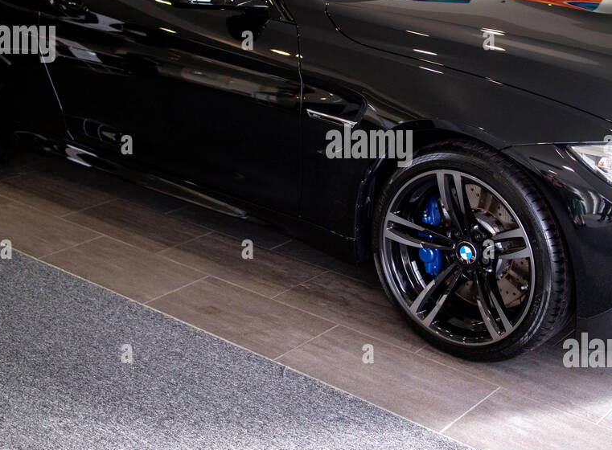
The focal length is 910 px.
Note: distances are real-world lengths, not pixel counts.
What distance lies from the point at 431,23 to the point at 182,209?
1.60m

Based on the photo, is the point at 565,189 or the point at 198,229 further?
the point at 198,229

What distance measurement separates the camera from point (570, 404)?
242cm

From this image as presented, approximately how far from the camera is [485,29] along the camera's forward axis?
249 cm

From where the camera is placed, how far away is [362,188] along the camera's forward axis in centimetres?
264

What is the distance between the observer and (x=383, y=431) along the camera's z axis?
2351 mm

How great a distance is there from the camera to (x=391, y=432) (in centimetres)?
234

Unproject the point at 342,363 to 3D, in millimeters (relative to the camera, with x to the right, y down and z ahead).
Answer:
(109, 403, 2657)

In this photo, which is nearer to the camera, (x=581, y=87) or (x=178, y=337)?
(x=581, y=87)

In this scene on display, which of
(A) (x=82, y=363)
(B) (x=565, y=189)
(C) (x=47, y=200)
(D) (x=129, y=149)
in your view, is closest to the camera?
(B) (x=565, y=189)

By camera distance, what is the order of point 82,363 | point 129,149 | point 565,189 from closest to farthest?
1. point 565,189
2. point 82,363
3. point 129,149

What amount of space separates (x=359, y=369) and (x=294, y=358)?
0.65 feet

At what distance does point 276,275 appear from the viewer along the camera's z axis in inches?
126

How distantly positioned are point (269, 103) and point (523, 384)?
1.11 meters

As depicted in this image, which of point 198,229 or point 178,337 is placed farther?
point 198,229

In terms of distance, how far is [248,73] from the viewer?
2794 mm

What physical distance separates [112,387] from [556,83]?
4.79 ft

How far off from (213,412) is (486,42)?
48.5 inches

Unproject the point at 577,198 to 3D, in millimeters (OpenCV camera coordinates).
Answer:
(668, -65, 2191)

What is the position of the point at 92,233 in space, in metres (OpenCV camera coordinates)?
(-0.83, 0.03, 3.60)

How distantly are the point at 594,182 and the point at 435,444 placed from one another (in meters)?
0.77

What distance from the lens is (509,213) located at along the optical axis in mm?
2378

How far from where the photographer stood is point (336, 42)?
262cm
